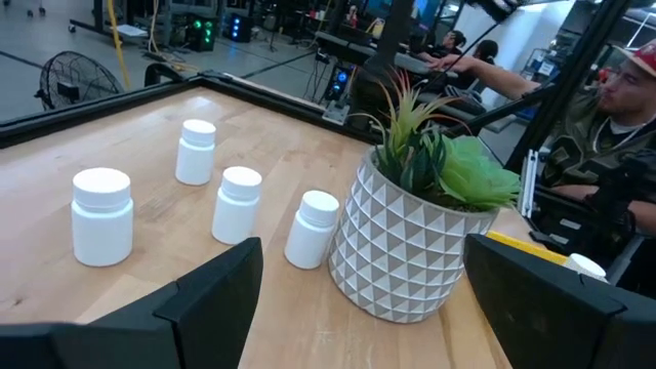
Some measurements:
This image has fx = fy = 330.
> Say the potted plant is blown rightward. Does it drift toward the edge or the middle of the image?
the edge
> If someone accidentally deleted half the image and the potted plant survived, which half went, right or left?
left
